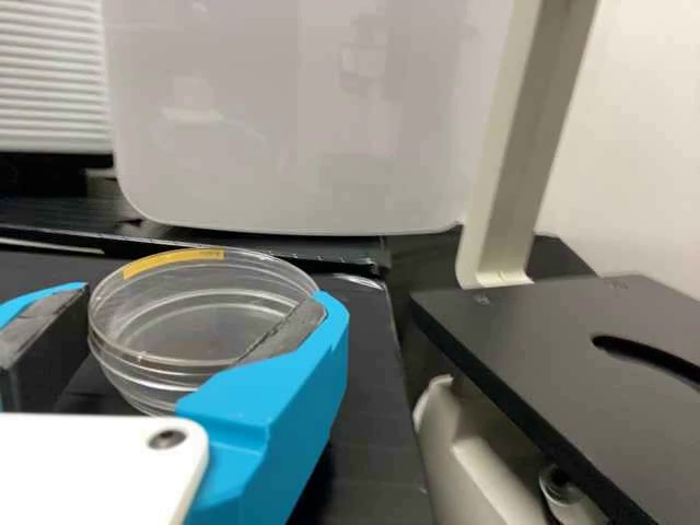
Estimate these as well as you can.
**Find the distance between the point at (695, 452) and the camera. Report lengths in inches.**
6.3 inches

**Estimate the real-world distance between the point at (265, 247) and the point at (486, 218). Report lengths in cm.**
16.4 centimeters

